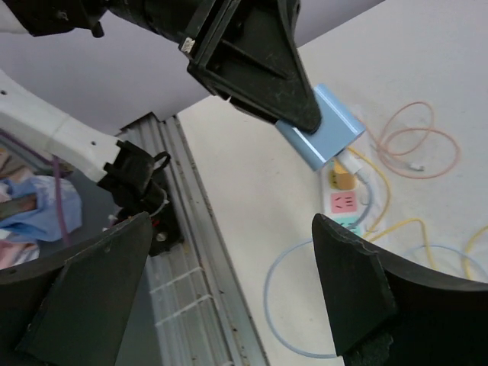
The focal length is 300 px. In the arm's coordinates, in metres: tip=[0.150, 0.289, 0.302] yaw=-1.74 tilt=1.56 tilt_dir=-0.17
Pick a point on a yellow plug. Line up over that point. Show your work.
Yellow plug: at (348, 182)
Going straight down, the gripper lands at: (313, 339)
Offset right in the image ≈ 0.081 m
Offset up in the image ≈ 0.185 m
Image right, in the arm's axes = (cos(yaw), sin(yaw)) = (cos(-1.74), sin(-1.74)) = (-0.168, -0.986)
Image up, in the arm's axes = (-sin(yaw), cos(yaw)) = (0.986, -0.168)
Move = offset right * image right + offset up * image up = 0.081 * (-0.168, -0.986) + 0.185 * (0.986, -0.168) = (0.169, -0.111) m
Target = tip + move = (0.150, 0.289) + (0.169, -0.111) = (0.319, 0.178) m
Distance to move = sqrt(0.169^2 + (-0.111)^2) = 0.202 m
Lined up already (within 0.02 m)? 0.202 >= 0.02, so no
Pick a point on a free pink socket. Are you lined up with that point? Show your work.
Free pink socket: at (343, 202)
Going straight down, the gripper lands at: (313, 339)
Offset right in the image ≈ 0.070 m
Offset up in the image ≈ 0.165 m
Image right, in the arm's axes = (cos(yaw), sin(yaw)) = (cos(-1.74), sin(-1.74)) = (-0.168, -0.986)
Image up, in the arm's axes = (-sin(yaw), cos(yaw)) = (0.986, -0.168)
Move = offset right * image right + offset up * image up = 0.070 * (-0.168, -0.986) + 0.165 * (0.986, -0.168) = (0.151, -0.097) m
Target = tip + move = (0.150, 0.289) + (0.151, -0.097) = (0.301, 0.192) m
Distance to move = sqrt(0.151^2 + (-0.097)^2) = 0.179 m
Lined up (within 0.02 m)? 0.179 >= 0.02, so no
